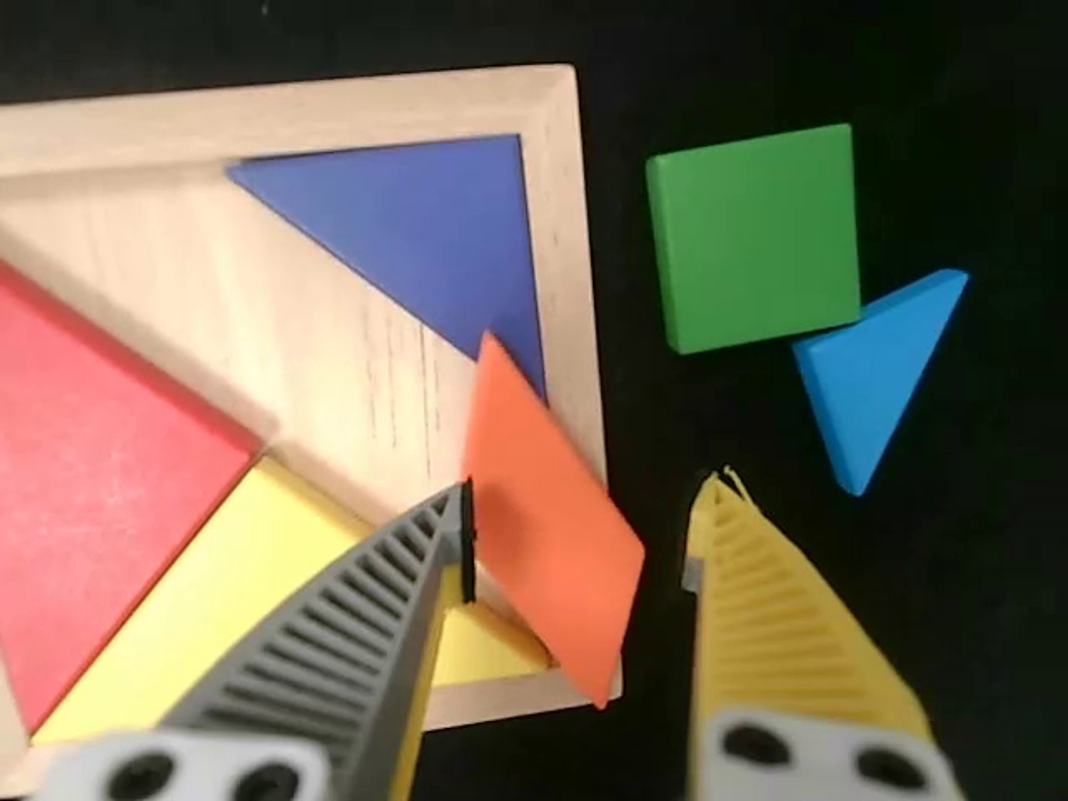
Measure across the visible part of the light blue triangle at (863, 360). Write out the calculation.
True span: about 2.4 cm
Edge pixels: (812, 335), (917, 387)
Span in the image = sqrt((917 - 812)^2 + (387 - 335)^2) = 117 px
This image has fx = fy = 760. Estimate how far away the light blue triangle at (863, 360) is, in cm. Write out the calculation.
Depth = focal length * true span / span in the image = 760 * 2.4 / 117 = 15.6 cm
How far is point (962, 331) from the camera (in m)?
0.155
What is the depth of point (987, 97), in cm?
14.4
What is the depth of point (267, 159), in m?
0.130
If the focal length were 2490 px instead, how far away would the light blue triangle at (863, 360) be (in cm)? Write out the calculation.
Depth = focal length * true span / span in the image = 2490 * 2.4 / 117 = 51.1 cm
